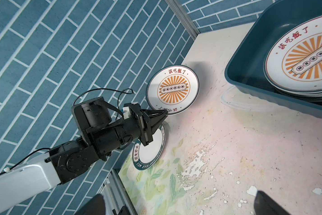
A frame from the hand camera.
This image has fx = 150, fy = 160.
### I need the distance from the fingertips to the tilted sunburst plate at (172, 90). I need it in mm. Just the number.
424

